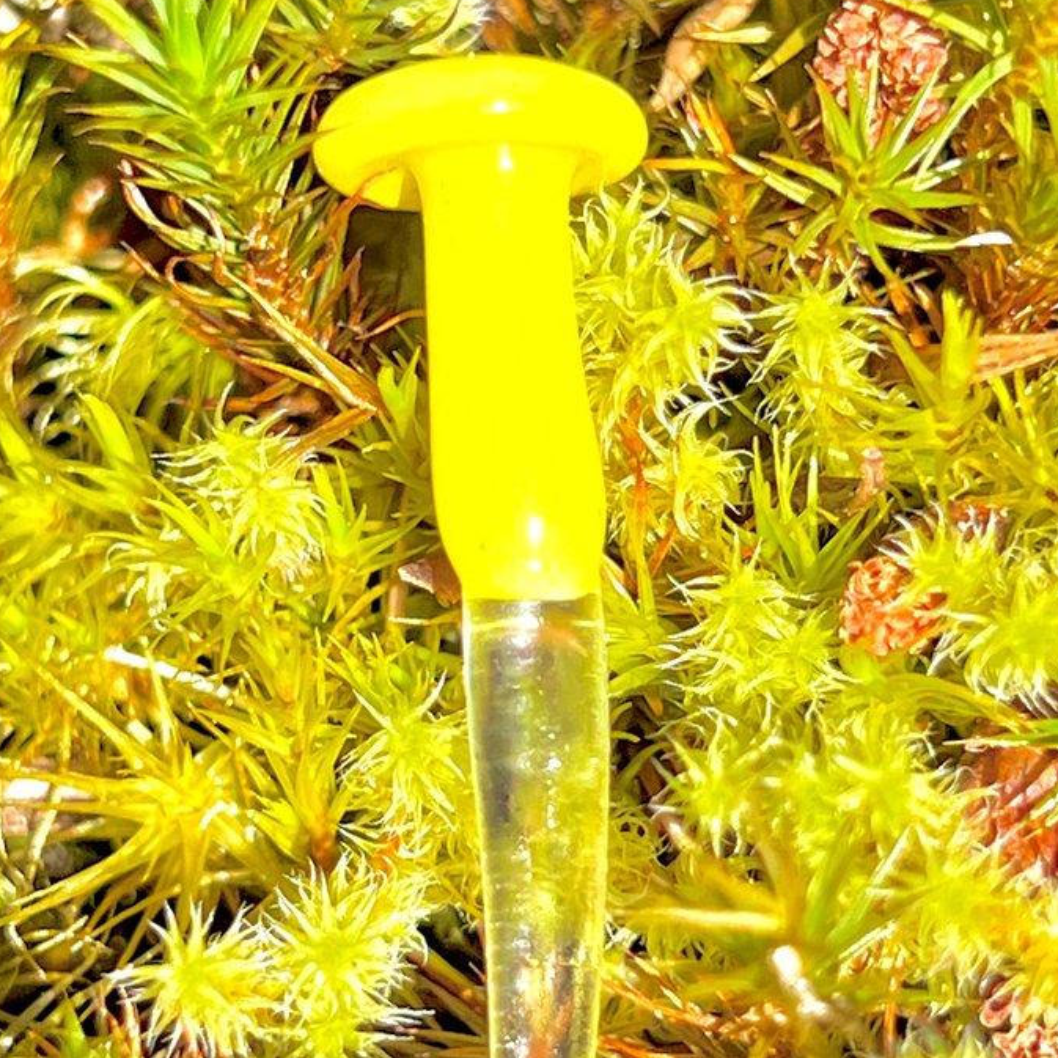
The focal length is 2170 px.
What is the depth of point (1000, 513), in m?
0.097
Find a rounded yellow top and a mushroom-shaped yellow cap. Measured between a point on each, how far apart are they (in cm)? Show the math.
Rounded yellow top: at (475, 117), depth ~ 9.0 cm
Mushroom-shaped yellow cap: at (499, 296), depth ~ 9.3 cm
Offset in the image plane ~ 0.7 cm
Depth offset = 9.3 - 9.0 = 0.3 cm
Total distance = sqrt(offset in the image plane**2 + depth offset**2) = sqrt(0.7**2 + 0.3**2) = 0.8 cm
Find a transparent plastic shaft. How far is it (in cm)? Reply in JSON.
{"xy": [538, 855], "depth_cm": 9.2}
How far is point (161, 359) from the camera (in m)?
0.103
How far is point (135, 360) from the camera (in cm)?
10.2
